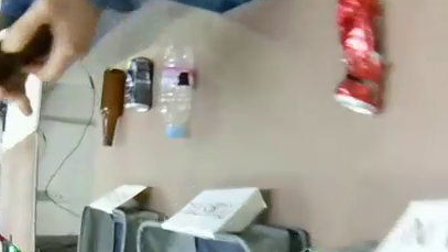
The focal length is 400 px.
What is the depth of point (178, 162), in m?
0.76
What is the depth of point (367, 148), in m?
0.42
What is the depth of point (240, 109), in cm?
61.4
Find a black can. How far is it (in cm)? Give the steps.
Position in the image: (139, 75)
Opposite edges: (138, 111), (140, 57)
Size in pixels = sqrt((140 - 138)^2 + (111 - 57)^2) = 54 px
True size ≈ 11.8 cm
Distance = focal length * true size / size in pixels = 400 * 11.8 / 54 = 87.4 cm
